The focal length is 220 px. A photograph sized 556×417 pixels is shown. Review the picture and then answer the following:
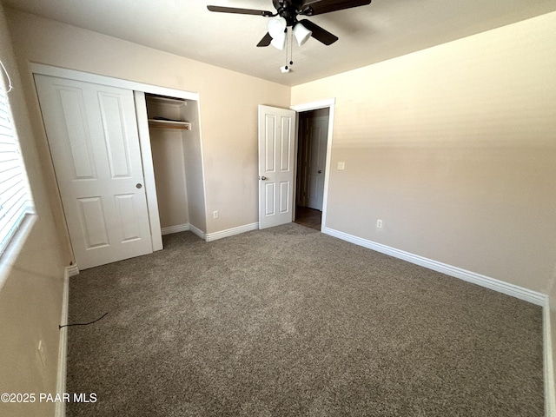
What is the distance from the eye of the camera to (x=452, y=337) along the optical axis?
5.28ft

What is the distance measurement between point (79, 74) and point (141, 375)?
265cm

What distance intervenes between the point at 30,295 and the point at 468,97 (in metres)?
3.59

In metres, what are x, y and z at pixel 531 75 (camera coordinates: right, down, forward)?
(2.13, -1.12, 1.83)

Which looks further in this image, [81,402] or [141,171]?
[141,171]

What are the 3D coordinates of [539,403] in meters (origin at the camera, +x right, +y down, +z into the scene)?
(1.43, 1.07, 1.20)

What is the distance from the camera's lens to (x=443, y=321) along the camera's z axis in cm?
177

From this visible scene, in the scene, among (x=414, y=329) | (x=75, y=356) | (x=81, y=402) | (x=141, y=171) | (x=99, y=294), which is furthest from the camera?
(x=141, y=171)

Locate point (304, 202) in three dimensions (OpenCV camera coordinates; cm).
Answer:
(67, -14, 552)

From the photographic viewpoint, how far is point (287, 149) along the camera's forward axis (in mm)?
3781

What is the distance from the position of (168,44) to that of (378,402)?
11.4 feet

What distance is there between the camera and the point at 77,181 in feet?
7.40

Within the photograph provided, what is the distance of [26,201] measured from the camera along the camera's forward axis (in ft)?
4.91

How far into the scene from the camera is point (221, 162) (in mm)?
3162

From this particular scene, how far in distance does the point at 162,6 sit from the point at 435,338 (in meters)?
3.26

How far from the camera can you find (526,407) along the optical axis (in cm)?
118

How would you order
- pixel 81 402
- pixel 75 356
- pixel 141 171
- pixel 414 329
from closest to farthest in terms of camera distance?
pixel 81 402 < pixel 75 356 < pixel 414 329 < pixel 141 171

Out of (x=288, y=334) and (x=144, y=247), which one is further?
(x=144, y=247)

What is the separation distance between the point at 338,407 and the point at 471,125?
265cm

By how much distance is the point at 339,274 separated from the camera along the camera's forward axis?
243 centimetres

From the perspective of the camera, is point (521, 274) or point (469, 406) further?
point (521, 274)

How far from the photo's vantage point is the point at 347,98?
10.0 feet

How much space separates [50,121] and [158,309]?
2.03 m
